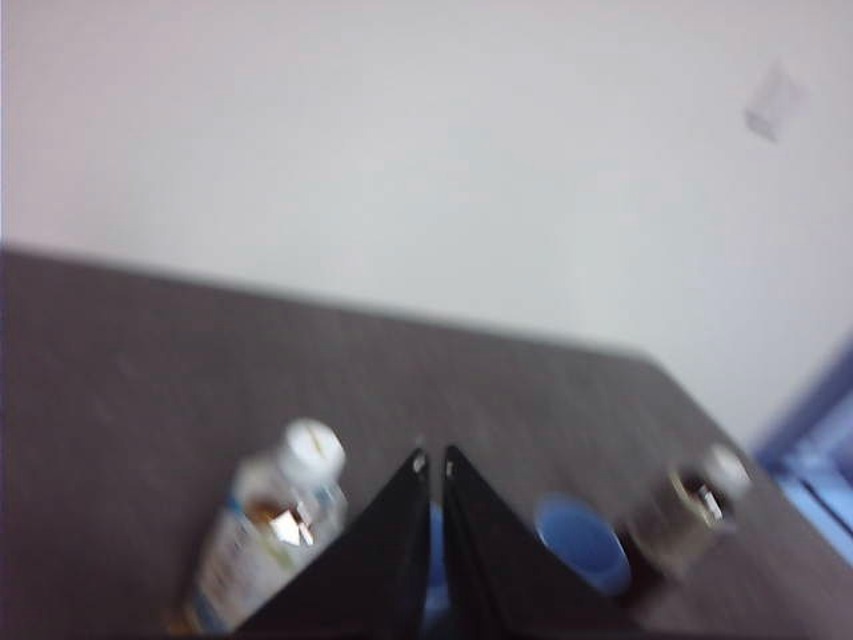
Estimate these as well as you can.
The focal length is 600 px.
How far must I push the gripper forward so the fingertips line up with the bottle at x=283, y=514?
A. 13.3 inches
B. 6.3 inches
Answer:
B
Left or right: where is the bottle at x=283, y=514 relative to the jaws?
A. right
B. left
Answer:
B
Before grasping, in my camera's picture, do I need to go up or down to point straight at the bottle at x=283, y=514?
A. up
B. down
Answer:
B
